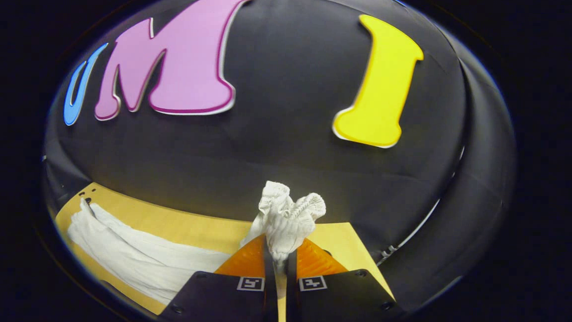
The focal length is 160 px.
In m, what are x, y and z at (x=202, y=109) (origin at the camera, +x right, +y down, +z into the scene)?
(-0.127, -0.090, 0.208)

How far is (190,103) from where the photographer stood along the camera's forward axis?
199 mm

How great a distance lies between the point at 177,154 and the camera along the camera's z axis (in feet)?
0.827

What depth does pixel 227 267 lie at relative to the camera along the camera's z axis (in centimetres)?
7.4

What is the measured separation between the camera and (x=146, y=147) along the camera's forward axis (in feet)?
0.764

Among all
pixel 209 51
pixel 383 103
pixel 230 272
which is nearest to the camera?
pixel 230 272

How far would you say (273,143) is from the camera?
261 mm

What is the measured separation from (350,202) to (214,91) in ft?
1.342

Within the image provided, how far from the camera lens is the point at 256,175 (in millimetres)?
300

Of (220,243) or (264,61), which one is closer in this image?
(264,61)

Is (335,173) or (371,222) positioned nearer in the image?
(335,173)

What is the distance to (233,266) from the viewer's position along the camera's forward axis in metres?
0.075

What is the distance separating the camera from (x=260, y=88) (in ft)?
0.667

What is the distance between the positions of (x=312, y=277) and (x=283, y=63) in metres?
0.256

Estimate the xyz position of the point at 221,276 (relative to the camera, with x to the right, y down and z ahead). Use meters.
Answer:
(-0.034, 0.070, 0.057)

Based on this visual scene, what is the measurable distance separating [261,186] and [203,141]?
15.4cm

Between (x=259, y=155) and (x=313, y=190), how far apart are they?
15.0 centimetres

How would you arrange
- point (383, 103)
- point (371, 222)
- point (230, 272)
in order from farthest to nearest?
point (371, 222), point (383, 103), point (230, 272)

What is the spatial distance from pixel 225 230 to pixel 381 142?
0.442 m

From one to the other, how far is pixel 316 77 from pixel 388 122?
0.164m

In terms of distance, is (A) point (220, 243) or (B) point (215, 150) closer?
(B) point (215, 150)

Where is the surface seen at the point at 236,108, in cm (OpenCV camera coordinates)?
(-7.3, -9.0, 21.7)

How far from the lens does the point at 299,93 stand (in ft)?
0.695
